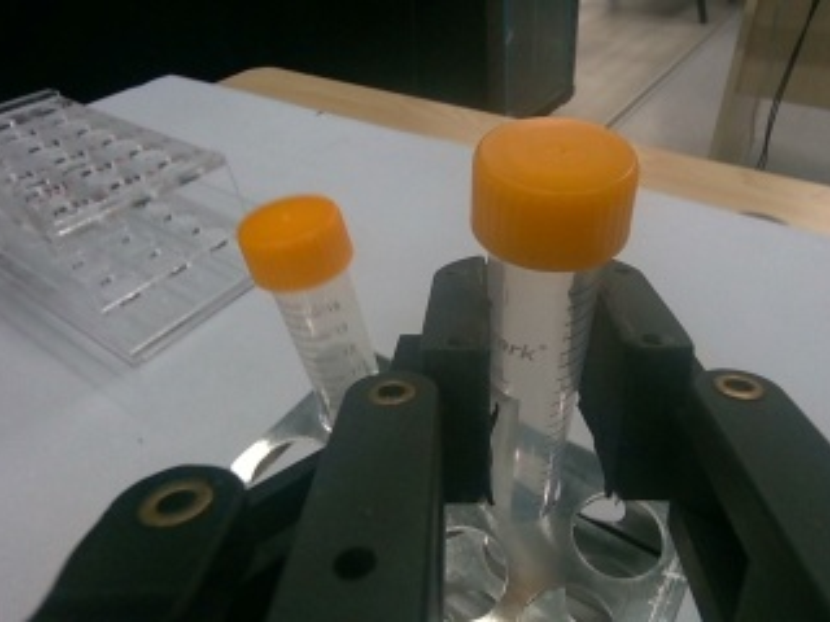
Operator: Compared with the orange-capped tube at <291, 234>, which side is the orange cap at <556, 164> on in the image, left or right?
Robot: right
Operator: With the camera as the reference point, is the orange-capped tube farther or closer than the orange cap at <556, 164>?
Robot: farther
